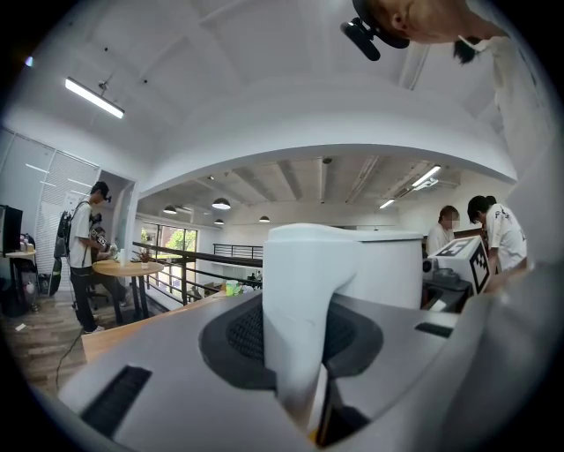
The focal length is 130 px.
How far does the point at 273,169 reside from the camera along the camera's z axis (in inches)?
169.64

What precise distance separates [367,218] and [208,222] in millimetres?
7746

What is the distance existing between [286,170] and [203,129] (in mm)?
3014

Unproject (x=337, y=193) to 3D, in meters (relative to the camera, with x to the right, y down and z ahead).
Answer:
(2.373, -1.370, 5.633)

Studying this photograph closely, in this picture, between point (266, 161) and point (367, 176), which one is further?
point (367, 176)

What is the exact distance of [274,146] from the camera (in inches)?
53.97

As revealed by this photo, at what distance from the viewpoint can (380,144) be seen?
107.5cm

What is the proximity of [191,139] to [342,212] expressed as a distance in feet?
20.283

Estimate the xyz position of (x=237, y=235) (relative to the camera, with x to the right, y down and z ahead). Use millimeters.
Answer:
(-2448, 572, 6805)

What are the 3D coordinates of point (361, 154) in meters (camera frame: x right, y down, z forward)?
(0.876, -0.793, 1.274)

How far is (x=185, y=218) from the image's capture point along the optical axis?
542.7 cm

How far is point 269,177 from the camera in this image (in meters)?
4.801

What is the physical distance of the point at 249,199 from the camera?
21.002ft

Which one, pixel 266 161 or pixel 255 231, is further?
pixel 255 231

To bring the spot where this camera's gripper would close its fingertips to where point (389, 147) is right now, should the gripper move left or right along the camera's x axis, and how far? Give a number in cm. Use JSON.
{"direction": "right", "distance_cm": 111.2}

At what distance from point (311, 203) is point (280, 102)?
5.139 metres

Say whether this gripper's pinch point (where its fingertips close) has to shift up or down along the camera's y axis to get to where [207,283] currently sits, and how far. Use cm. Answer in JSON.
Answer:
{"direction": "down", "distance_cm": 300.0}

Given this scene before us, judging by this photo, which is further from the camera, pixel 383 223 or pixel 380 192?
pixel 383 223

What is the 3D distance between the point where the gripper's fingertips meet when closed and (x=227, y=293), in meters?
0.965

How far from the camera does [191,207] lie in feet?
17.148

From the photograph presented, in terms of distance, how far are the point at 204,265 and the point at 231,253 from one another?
174.0 cm

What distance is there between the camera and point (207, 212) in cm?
583.5

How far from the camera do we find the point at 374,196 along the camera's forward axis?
5.219 m

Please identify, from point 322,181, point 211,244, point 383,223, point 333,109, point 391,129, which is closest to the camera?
point 391,129

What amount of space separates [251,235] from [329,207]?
4.106 m

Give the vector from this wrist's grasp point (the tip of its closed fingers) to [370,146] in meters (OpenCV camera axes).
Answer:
(0.894, -0.870, 1.017)

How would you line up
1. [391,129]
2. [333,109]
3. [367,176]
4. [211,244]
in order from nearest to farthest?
[391,129] → [333,109] → [367,176] → [211,244]
